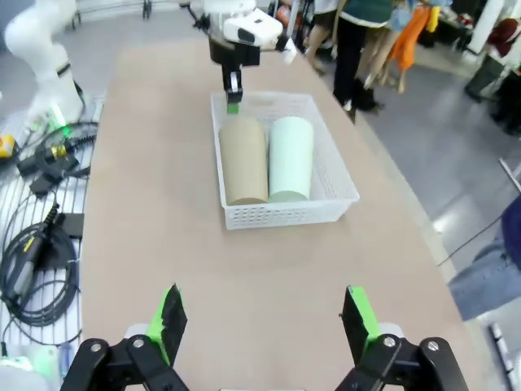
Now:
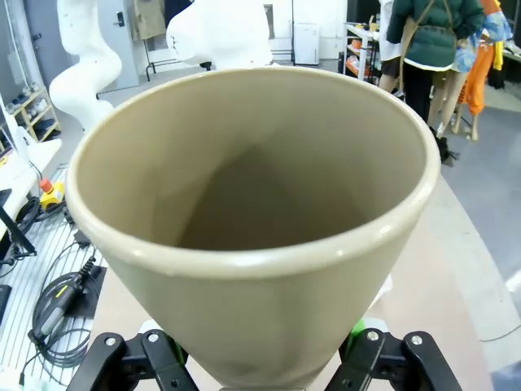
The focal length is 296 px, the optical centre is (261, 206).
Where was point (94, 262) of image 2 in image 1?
[58, 209]
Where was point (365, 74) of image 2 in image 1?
[296, 23]
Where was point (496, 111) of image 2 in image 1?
[424, 68]
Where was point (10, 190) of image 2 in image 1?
out of view
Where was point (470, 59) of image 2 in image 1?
[405, 19]
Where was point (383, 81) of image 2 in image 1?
[314, 31]
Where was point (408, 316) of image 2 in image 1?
[368, 229]
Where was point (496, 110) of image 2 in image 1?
[425, 67]
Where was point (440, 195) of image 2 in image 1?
[368, 139]
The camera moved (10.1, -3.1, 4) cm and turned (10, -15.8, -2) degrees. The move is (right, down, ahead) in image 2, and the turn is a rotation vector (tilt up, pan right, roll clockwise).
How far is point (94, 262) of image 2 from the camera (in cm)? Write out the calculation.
In image 1: (58, 209)
Lens distortion: too large to triangulate
Depth by eye: about 63.7 cm
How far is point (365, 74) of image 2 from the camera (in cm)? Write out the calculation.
In image 1: (296, 23)
Lens distortion: too large to triangulate
Depth by eye: about 261.9 cm
